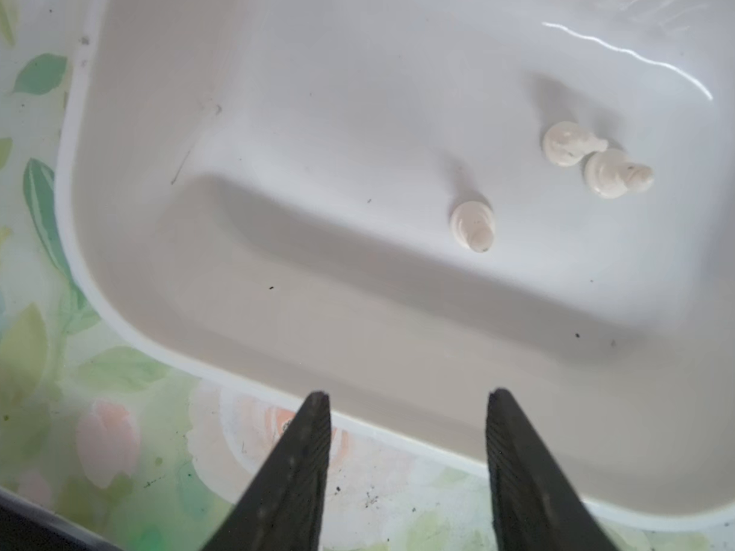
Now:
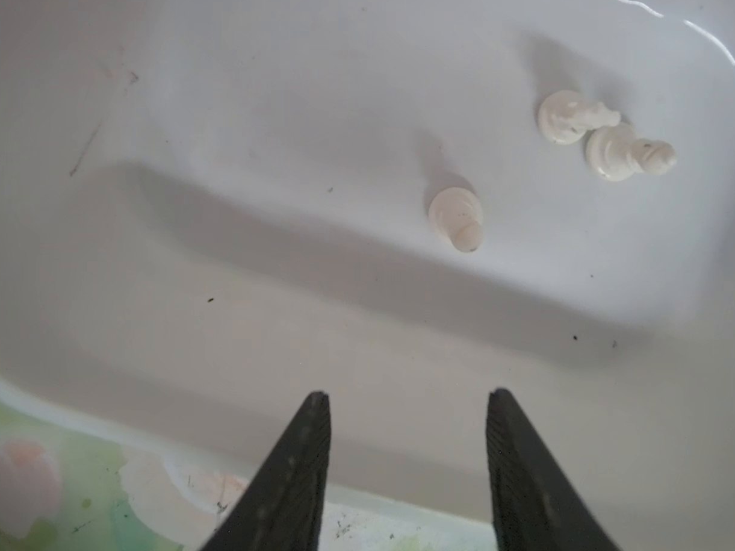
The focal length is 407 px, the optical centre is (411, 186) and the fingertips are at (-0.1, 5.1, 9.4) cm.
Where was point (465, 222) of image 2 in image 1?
[479, 228]
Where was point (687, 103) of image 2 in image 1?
[671, 132]
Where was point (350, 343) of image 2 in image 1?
[381, 329]
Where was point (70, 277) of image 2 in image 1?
[168, 261]
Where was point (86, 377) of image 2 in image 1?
[186, 333]
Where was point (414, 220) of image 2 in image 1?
[437, 227]
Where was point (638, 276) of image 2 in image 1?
[632, 282]
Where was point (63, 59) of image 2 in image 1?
[173, 95]
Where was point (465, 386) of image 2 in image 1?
[478, 372]
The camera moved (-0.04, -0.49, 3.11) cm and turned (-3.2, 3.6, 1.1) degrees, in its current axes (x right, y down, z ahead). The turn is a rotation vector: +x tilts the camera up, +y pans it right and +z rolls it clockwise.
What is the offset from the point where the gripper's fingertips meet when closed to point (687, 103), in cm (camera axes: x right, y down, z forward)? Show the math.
In image 1: (671, 132)
Lens distortion: small
Without the rotation = (671, 132) rotated by (3.2, -3.6, -1.1) degrees = (637, 106)
Parallax in x = 637 − 687 = -50 px
Pixels from centre = 637 − 411 = 226 px
Depth = (focal length × move right − pixels from centre × move ahead) / parallax = (407 × (-0.04) − 226 × 3.11) / (-50) = (-16.28 − 702.86) / (-50) = -719.14 / (-50) = 14.4 cm
Right of the camera ≈ 9.8 cm
Down from the camera ≈ -2.7 cm
Offset = (right, down, depth) − fingertips = (9.8, -2.7, 14.4) − (-0.1, 5.1, 9.4) = (9.9, -7.8, 5.0) cm
Between the fingers? no
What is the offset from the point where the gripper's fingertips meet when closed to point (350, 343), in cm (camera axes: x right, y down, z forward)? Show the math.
In image 1: (381, 329)
Lens distortion: small
Without the rotation = (381, 329) rotated by (3.2, -3.6, -1.1) degrees = (358, 306)
Parallax in y = 306 − 343 = -37 px
Pixels from centre = 306 − 186 = 120 px
Depth = (focal length × move down − pixels from centre × move ahead) / parallax = (407 × (-0.49) − 120 × 3.11) / (-37) = (-199.43 − 373.2) / (-37) = -572.63 / (-37) = 15.5 cm
Right of the camera ≈ -2.3 cm
Down from the camera ≈ 5.6 cm
Offset = (right, down, depth) − fingertips = (-2.3, 5.6, 15.5) − (-0.1, 5.1, 9.4) = (-2.2, 0.5, 6.1) cm
Between the fingers? no
